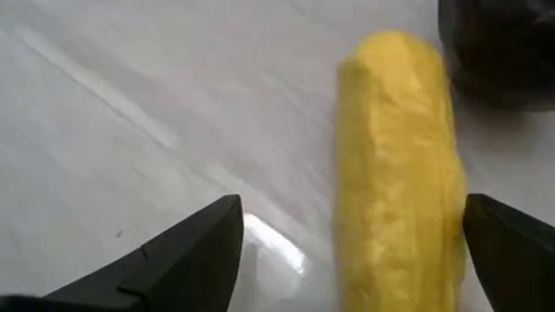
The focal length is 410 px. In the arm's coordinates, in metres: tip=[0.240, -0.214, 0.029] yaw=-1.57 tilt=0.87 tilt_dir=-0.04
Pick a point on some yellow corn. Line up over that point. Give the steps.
Yellow corn: at (398, 188)
Spot straight below the gripper: (353, 214)
Gap right in the image ≈ 0.012 m
Gap up in the image ≈ 0.006 m
Image right, in the arm's axes = (cos(yaw), sin(yaw)) = (cos(-1.57), sin(-1.57)) = (0.001, -1.000)
Image up, in the arm's axes = (-sin(yaw), cos(yaw)) = (1.000, 0.001)
Move = gap right × image right + gap up × image up = 0.012 × (0.001, -1.000) + 0.006 × (1.000, 0.001) = (0.006, -0.012) m
Goal = tip + move = (0.240, -0.214) + (0.006, -0.012) = (0.246, -0.226) m
Length of the move = √(0.006² + (-0.012)²) = 0.013 m
Lined up before the move (within 0.02 m)? 0.013 < 0.02, so yes
